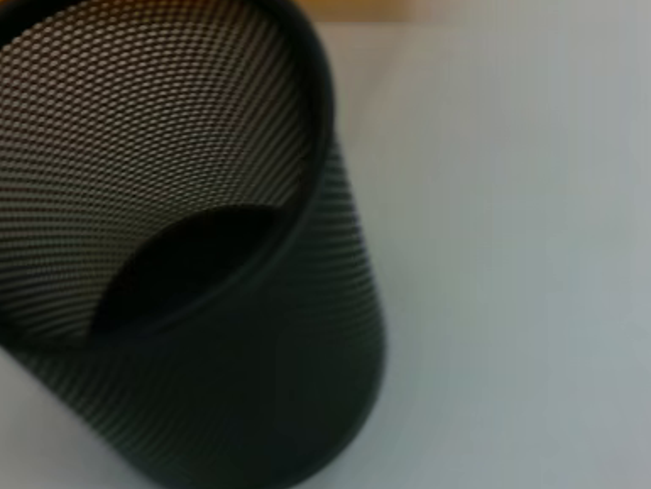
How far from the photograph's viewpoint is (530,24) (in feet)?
0.998

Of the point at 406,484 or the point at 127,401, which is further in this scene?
the point at 406,484

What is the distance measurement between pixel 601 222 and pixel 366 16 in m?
0.097

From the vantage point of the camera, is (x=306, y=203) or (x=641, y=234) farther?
(x=641, y=234)

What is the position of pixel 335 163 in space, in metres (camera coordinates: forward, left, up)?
(0.181, -0.002, 0.014)

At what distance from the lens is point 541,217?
10.81 inches

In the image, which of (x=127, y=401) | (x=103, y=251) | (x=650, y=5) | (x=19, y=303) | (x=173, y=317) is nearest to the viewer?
(x=173, y=317)

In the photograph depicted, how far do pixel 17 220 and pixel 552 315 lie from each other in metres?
0.131

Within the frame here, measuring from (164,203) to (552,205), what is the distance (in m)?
0.101

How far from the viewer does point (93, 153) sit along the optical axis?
23.9 cm

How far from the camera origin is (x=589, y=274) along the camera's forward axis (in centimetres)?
26.5

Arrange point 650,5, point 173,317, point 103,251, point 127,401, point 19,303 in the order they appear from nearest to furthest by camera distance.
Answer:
point 173,317
point 127,401
point 19,303
point 103,251
point 650,5

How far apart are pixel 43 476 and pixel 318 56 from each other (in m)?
0.144

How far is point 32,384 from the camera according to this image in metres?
0.275

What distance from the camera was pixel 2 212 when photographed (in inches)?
8.60

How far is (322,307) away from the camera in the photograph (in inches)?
7.89

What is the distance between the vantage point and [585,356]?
0.838ft

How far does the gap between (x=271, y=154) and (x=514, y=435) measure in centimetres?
8.9

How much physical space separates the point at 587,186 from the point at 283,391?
0.364 feet

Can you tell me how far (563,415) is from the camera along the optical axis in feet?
0.818

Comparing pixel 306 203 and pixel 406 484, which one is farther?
pixel 406 484

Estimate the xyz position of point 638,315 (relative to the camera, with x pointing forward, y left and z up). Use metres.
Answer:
(0.258, -0.075, -0.017)

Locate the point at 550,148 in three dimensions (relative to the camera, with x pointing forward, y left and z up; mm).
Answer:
(284, -60, 26)
